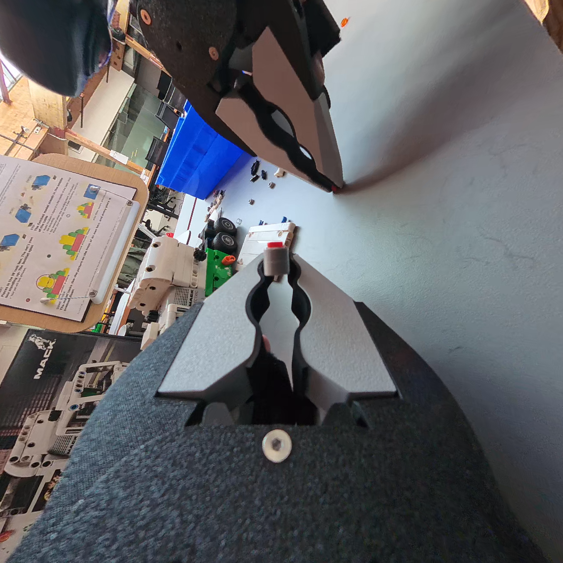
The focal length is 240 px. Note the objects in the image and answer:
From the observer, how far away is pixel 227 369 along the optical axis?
0.227 ft

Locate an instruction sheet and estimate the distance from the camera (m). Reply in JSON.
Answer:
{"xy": [54, 237], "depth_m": 0.456}

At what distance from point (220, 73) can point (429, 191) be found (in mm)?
146

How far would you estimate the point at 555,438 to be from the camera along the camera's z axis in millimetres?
74

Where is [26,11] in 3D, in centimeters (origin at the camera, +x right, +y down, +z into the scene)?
(-8.0, -8.5, 7.4)

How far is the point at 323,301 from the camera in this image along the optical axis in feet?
0.32

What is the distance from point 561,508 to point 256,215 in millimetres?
299

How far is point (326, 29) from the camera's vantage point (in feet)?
0.45

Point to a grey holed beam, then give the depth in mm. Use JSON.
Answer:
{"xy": [275, 262], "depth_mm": 102}

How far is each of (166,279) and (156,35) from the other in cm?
16.7

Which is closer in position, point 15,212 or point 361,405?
point 361,405

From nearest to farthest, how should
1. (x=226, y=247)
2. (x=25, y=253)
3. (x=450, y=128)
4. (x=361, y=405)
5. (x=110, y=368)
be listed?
(x=361, y=405) < (x=450, y=128) < (x=226, y=247) < (x=110, y=368) < (x=25, y=253)

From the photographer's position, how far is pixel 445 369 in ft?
0.33

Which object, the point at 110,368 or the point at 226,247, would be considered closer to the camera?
the point at 226,247

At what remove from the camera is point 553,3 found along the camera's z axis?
0.362 feet

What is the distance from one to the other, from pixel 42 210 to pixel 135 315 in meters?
1.38

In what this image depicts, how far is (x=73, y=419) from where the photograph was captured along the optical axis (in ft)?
1.13

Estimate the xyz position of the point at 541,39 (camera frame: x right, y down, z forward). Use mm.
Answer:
(122, -113, 111)

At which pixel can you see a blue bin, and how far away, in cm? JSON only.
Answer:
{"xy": [198, 164], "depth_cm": 45.3}

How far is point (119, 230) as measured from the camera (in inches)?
17.92
